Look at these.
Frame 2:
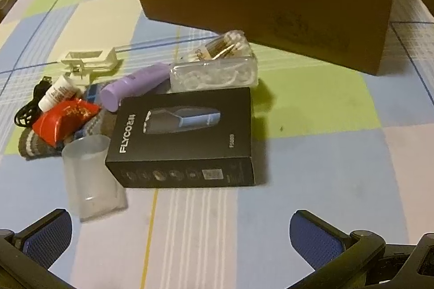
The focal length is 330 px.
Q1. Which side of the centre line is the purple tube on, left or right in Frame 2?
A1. left

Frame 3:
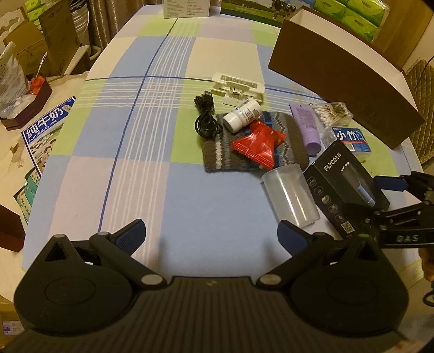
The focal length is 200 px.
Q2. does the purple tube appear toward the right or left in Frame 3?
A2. right

